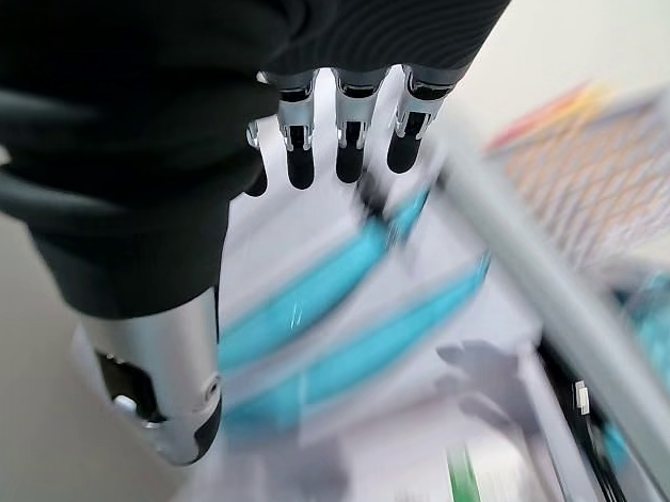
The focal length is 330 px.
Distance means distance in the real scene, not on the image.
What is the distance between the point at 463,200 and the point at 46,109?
0.848 feet

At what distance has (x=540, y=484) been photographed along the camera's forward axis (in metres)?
0.289

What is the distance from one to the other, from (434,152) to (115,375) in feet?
0.833

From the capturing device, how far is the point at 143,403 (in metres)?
0.068

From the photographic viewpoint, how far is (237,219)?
307mm

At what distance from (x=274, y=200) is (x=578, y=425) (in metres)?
0.317

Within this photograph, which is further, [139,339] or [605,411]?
[605,411]

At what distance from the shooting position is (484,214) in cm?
26.6

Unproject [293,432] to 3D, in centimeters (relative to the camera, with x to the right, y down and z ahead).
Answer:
(-4.6, 20.0, 35.8)

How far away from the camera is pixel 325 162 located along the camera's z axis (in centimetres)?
26.8

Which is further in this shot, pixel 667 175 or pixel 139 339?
pixel 667 175

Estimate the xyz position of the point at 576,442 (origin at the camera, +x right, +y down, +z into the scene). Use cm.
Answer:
(20.1, 16.0, 27.2)

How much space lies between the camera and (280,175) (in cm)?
28.3

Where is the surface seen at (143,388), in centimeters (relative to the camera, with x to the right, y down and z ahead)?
(-3.9, 2.8, 6.5)

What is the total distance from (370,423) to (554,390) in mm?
166

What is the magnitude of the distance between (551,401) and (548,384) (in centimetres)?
1.5

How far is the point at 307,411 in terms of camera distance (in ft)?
1.115

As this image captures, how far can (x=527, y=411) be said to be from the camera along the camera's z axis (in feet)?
0.911

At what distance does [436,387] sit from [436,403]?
0.059ft

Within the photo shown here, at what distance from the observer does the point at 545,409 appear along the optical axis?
0.272m
